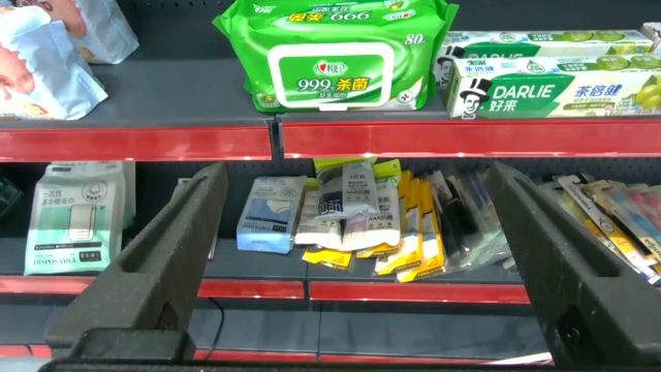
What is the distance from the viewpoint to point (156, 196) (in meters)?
0.870

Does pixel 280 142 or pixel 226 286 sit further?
pixel 226 286

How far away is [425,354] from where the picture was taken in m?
0.929

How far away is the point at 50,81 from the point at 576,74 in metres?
0.552

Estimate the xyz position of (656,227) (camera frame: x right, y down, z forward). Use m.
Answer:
(0.682, 0.085, 0.698)

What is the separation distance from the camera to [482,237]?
682 millimetres

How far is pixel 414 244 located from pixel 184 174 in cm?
59.8

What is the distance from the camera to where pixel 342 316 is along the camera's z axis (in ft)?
3.296

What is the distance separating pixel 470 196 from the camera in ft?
2.456

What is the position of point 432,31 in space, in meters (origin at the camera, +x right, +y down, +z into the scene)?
(0.096, -0.134, 0.299)

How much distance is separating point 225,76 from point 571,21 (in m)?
0.513

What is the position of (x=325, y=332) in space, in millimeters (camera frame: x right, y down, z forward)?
(10, 419, 987)

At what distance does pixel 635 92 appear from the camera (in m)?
0.344

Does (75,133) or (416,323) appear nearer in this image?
(75,133)

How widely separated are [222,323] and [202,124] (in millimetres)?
825

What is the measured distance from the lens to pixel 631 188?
77.4 centimetres

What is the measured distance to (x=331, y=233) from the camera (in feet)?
2.399

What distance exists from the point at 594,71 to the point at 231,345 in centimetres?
103.6

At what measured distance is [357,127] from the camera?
0.376m

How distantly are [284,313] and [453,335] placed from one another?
486 mm

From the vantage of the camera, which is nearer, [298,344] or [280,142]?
[280,142]
